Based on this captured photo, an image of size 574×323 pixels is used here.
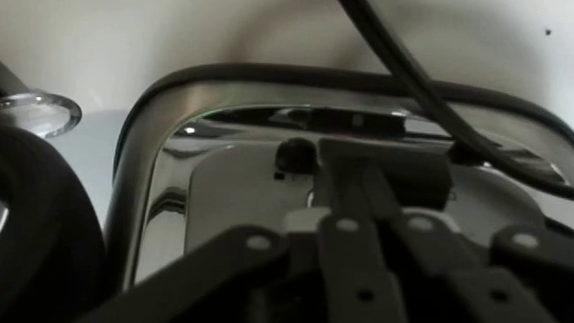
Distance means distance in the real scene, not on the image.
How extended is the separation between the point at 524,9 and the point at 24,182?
175 millimetres

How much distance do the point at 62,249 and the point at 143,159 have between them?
52 millimetres

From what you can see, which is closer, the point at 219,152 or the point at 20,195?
the point at 20,195

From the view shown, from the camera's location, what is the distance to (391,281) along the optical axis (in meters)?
0.104

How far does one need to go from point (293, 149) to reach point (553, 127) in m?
0.093

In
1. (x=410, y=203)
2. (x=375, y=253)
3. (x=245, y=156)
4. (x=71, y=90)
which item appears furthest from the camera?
(x=71, y=90)

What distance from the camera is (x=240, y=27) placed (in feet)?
0.775

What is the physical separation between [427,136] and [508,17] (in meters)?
0.053

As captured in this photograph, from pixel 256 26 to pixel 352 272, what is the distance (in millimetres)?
148

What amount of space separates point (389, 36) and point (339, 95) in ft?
0.089

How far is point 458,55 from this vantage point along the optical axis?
0.786 ft

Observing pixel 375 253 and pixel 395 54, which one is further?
pixel 395 54

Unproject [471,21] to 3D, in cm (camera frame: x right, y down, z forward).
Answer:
(6.5, -5.0, 23.0)

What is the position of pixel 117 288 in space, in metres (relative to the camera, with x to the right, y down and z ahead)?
(-0.048, 0.036, 0.179)

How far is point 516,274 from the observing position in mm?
121

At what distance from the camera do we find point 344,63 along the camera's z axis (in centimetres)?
24.4

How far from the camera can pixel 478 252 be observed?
5.08 inches

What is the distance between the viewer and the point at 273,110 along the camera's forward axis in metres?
0.217

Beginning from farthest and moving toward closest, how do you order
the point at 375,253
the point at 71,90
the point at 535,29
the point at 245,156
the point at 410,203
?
1. the point at 71,90
2. the point at 535,29
3. the point at 245,156
4. the point at 410,203
5. the point at 375,253

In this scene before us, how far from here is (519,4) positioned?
225 millimetres

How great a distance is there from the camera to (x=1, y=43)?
0.812ft

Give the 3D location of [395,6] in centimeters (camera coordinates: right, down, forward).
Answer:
(3.8, -5.5, 22.8)

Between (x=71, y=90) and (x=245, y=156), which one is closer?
(x=245, y=156)
